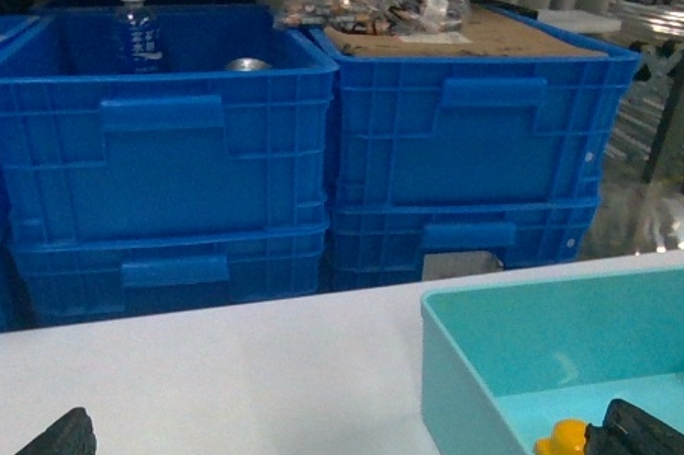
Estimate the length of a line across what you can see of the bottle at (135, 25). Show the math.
Real span ≈ 5.3 cm
Endpoints: (115, 28), (156, 23)
Span in pixels = sqrt((156 - 115)^2 + (28 - 23)^2) = 41 px
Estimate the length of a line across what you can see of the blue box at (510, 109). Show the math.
Real span ≈ 30.4 cm
Endpoints: (336, 116), (616, 106)
Span in pixels = sqrt((616 - 336)^2 + (116 - 106)^2) = 280 px
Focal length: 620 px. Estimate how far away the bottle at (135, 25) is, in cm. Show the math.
Depth = focal length * real span / span in pixels = 620 * 5.3 / 41 = 80.1 cm
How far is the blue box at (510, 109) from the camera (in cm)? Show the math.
Depth = focal length * real span / span in pixels = 620 * 30.4 / 280 = 67.3 cm
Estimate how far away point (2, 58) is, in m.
0.58
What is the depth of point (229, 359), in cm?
51.9
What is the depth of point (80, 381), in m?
0.49
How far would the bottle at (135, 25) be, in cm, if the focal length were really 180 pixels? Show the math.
Depth = focal length * real span / span in pixels = 180 * 5.3 / 41 = 23.3 cm
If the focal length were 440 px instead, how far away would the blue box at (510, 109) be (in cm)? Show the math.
Depth = focal length * real span / span in pixels = 440 * 30.4 / 280 = 47.8 cm
